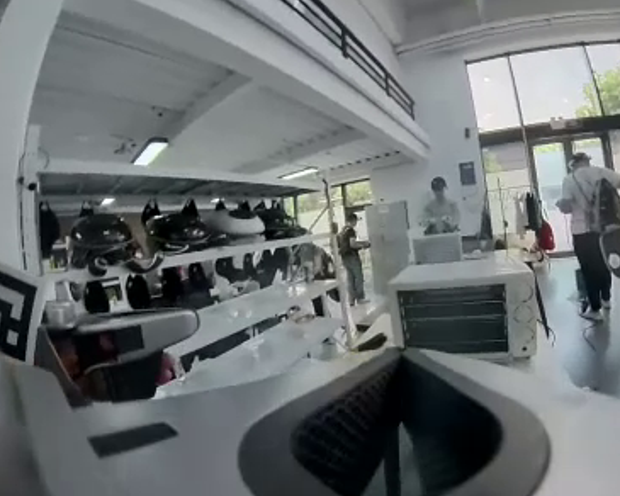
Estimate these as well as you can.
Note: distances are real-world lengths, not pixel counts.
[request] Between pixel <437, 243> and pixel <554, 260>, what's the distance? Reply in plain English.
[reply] Straight line: 3.71 m.
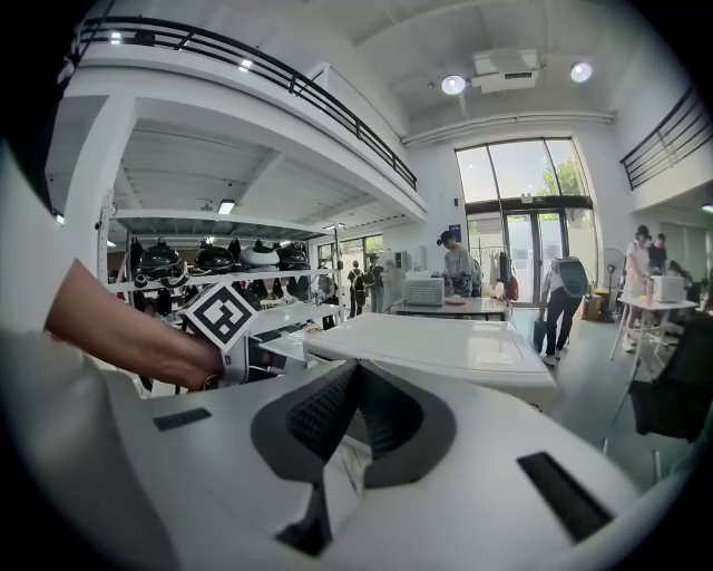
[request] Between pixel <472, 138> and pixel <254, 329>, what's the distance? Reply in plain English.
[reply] Straight line: 6.14 m.
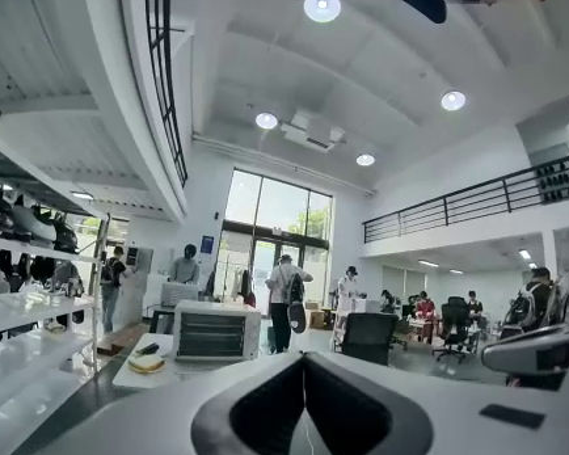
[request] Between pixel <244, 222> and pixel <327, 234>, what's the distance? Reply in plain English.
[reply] Straight line: 2.77 m.
